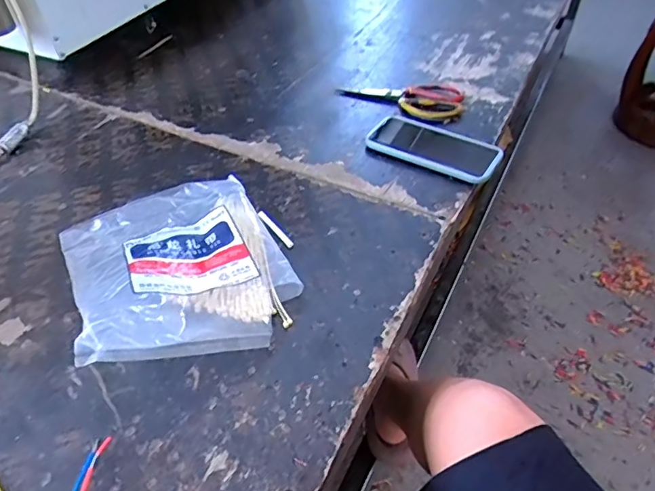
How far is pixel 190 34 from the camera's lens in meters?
0.973

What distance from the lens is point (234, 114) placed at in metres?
0.728

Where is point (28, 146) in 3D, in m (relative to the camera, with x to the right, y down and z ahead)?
(-0.406, -0.134, 0.676)

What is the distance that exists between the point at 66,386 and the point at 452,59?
75.6 cm

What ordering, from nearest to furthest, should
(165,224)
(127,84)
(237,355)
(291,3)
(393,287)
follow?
(237,355)
(393,287)
(165,224)
(127,84)
(291,3)

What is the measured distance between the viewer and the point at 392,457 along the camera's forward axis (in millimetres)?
751

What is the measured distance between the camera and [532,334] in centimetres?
109.0

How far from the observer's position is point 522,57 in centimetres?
85.4

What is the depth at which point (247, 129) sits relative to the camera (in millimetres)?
699

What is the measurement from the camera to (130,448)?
38.9cm

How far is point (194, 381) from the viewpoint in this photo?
42.9cm

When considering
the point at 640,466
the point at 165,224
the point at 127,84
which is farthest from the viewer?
the point at 640,466

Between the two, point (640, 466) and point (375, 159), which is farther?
point (640, 466)

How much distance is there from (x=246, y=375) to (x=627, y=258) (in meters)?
1.122

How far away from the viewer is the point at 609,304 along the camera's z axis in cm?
113.8

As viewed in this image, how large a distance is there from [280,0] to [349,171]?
657mm

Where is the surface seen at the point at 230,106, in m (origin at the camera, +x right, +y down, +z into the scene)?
(-0.145, -0.209, 0.747)

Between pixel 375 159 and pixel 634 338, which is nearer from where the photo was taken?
pixel 375 159

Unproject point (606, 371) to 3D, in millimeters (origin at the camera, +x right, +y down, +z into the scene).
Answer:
(579, 261, 1034)

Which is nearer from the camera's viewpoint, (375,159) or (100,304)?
(100,304)

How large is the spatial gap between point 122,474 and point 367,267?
0.285 metres

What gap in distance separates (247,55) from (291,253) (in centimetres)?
50.0

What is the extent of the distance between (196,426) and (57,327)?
178 millimetres
